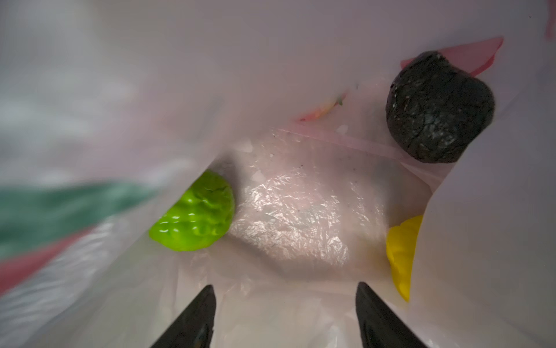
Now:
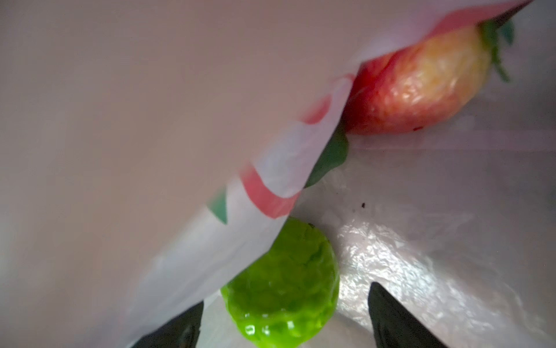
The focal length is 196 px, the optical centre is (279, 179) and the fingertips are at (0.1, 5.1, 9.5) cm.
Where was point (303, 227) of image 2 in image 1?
[215, 175]
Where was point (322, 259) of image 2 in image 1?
[223, 192]
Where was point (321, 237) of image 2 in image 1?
[226, 183]
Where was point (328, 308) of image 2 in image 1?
[222, 223]
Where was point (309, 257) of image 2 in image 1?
[215, 189]
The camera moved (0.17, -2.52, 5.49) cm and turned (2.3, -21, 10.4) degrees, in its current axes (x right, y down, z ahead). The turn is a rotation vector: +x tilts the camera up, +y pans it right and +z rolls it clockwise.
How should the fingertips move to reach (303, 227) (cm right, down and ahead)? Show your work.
Match in image 1: (215, 175)
Lens distortion: small, but non-square pixels can throw off triangulation
Depth ~ 14.0 cm
Right of the camera ~ 1.7 cm
Down from the camera ~ 3.2 cm
From the fingertips = (right, down, depth) - fingertips = (1.7, 3.2, 14.0) - (0.1, 5.1, 9.5) = (1.6, -1.9, 4.5) cm
Between the fingers? no
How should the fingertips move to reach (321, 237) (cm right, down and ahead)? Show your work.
Match in image 1: (226, 183)
Lens distortion: small, but non-square pixels can throw off triangulation
Depth ~ 13.9 cm
Right of the camera ~ 3.0 cm
Down from the camera ~ 3.8 cm
From the fingertips = (right, down, depth) - fingertips = (3.0, 3.8, 13.9) - (0.1, 5.1, 9.5) = (2.9, -1.3, 4.4) cm
Between the fingers? no
